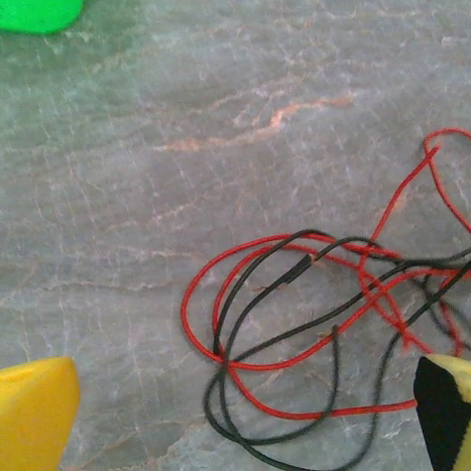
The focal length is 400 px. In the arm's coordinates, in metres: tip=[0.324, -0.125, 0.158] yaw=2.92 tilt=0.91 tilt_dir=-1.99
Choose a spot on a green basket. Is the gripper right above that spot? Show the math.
Green basket: pixel (24, 9)
Going straight down, the gripper lands at: (184, 398)
Gap right in the image ≈ -0.123 m
Gap up in the image ≈ 0.242 m
Image right, in the arm's axes = (cos(yaw), sin(yaw)) = (cos(2.92), sin(2.92)) = (-0.976, 0.220)
Image up, in the arm's axes = (-sin(yaw), cos(yaw)) = (-0.220, -0.976)
Move = gap right · image right + gap up · image up = -0.123 · (-0.976, 0.220) + 0.242 · (-0.220, -0.976) = (0.067, -0.263) m
Target = tip + move = (0.324, -0.125) + (0.067, -0.263) = (0.391, -0.388) m
Length of the move = √(0.067² + (-0.263)²) = 0.271 m
Lined up (within 0.02 m)? 0.271 ≥ 0.02, so no
